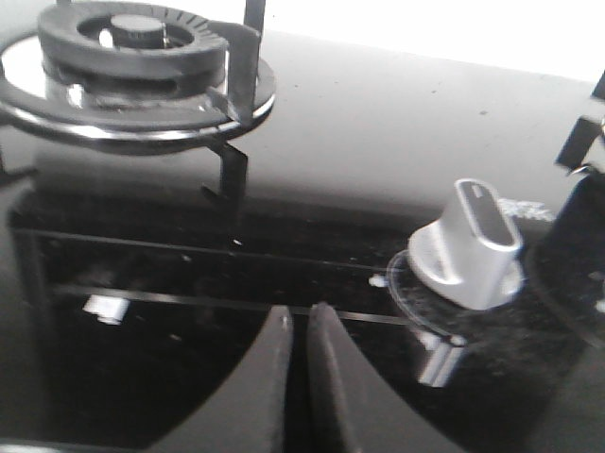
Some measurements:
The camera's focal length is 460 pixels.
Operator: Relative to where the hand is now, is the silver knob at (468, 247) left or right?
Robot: right
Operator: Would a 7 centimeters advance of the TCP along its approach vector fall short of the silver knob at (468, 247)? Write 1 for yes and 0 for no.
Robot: 0
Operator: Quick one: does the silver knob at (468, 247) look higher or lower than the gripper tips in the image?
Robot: higher
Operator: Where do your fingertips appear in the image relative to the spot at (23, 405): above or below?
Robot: above
